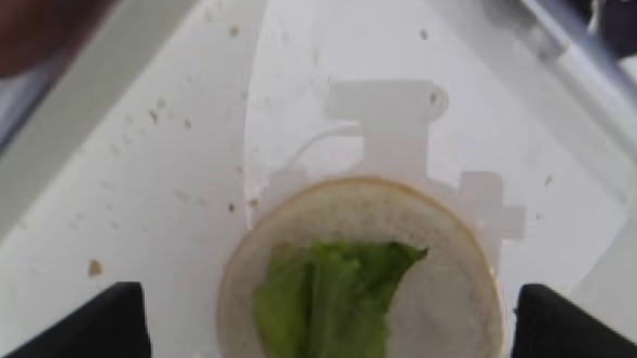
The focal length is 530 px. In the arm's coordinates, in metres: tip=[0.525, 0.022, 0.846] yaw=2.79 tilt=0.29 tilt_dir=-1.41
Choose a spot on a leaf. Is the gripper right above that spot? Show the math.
Leaf: at (327, 339)
Spot straight below the gripper: (345, 284)
Gap right in the image ≈ -0.005 m
Gap up in the image ≈ -0.018 m
Image right, in the arm's axes = (cos(yaw), sin(yaw)) = (cos(2.79), sin(2.79)) = (-0.939, 0.344)
Image up, in the arm's axes = (-sin(yaw), cos(yaw)) = (-0.344, -0.939)
Move = gap right × image right + gap up × image up = -0.005 × (-0.939, 0.344) + (-0.018) × (-0.344, -0.939) = (0.011, 0.015) m
Target = tip + move = (0.525, 0.022) + (0.011, 0.015) = (0.536, 0.037) m
Length of the move = √(0.011² + 0.015²) = 0.019 m
Lined up (within 0.02 m)? 0.019 < 0.02, so yes
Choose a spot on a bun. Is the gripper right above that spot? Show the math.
Bun: at (448, 314)
Spot straight below the gripper: (345, 284)
Gap right in the image ≈ 0.031 m
Gap up in the image ≈ -0.017 m
Image right, in the arm's axes = (cos(yaw), sin(yaw)) = (cos(2.79), sin(2.79)) = (-0.939, 0.344)
Image up, in the arm's axes = (-sin(yaw), cos(yaw)) = (-0.344, -0.939)
Move = gap right × image right + gap up × image up = 0.031 × (-0.939, 0.344) + (-0.017) × (-0.344, -0.939) = (-0.023, 0.027) m
Target = tip + move = (0.525, 0.022) + (-0.023, 0.027) = (0.502, 0.049) m
Length of the move = √((-0.023)² + 0.027²) = 0.035 m
Lined up (within 0.02 m)? 0.035 ≥ 0.02, so no
